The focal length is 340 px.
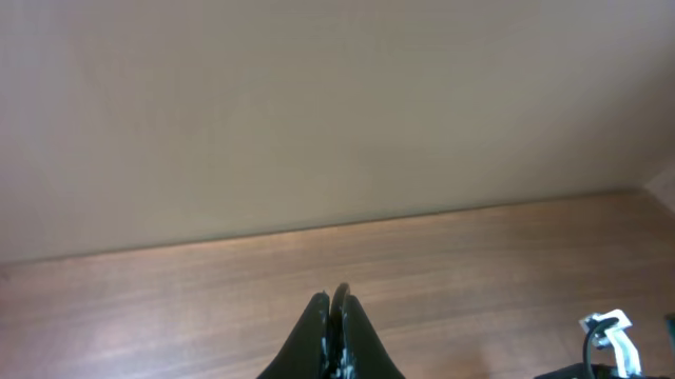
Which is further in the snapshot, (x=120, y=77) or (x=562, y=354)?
(x=562, y=354)

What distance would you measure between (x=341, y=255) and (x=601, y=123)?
0.584 metres

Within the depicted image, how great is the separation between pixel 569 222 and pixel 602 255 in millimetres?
94

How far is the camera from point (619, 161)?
792 millimetres

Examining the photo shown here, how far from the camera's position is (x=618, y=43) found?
53.7 centimetres

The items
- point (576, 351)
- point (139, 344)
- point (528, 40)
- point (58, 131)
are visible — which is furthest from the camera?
point (576, 351)

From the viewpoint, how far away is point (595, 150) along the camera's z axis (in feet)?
2.421

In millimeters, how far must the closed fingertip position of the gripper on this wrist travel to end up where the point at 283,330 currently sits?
541

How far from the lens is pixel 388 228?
2.442ft

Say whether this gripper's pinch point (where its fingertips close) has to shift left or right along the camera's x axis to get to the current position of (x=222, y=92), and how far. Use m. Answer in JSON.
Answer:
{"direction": "left", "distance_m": 0.158}

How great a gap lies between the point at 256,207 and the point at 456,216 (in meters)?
0.443

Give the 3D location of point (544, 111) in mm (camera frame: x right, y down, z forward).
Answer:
(376, -145, 618)

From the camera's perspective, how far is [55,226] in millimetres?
591

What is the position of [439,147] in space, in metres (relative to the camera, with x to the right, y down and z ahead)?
(0.188, -0.079, 0.636)

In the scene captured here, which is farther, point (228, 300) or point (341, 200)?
point (341, 200)

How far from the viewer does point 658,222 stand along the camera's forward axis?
0.808 metres

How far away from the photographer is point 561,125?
65.6cm

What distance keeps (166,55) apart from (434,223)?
23.52 inches

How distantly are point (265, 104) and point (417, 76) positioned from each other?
0.228 m

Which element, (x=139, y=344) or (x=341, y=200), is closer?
(x=139, y=344)

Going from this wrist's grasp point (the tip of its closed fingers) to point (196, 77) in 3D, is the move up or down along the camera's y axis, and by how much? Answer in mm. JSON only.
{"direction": "up", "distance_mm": 181}

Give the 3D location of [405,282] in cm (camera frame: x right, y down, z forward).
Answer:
(13.0, 17.9, 66.1)

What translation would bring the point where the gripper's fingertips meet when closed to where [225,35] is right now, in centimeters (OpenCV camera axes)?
(-13.5, -22.1, 31.3)

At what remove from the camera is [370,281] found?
2.158 feet

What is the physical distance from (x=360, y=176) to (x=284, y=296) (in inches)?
10.36

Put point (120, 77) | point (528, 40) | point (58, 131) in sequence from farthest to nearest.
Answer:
point (528, 40)
point (58, 131)
point (120, 77)

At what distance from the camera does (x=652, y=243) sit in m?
0.762
